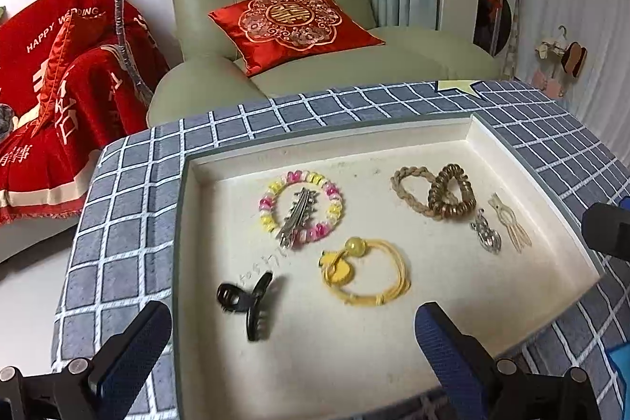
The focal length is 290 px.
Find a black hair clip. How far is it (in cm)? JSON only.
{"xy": [232, 298], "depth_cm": 16.3}
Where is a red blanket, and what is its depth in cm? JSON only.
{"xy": [44, 180], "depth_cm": 62.2}
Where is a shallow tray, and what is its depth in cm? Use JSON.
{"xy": [330, 361], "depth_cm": 15.0}
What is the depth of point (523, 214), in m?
0.202
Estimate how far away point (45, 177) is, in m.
0.618
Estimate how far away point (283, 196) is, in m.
0.235
